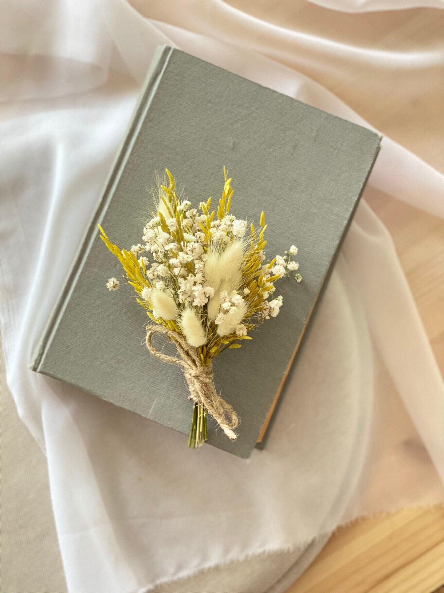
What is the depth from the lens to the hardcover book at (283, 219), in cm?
53.1
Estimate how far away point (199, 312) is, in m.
0.49
